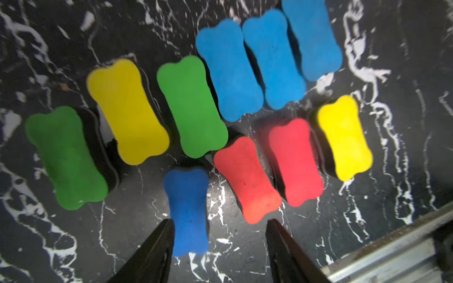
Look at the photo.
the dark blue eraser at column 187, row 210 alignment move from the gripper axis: 2.8 centimetres to the left and 2.1 centimetres down.
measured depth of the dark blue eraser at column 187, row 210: 13.0 centimetres.
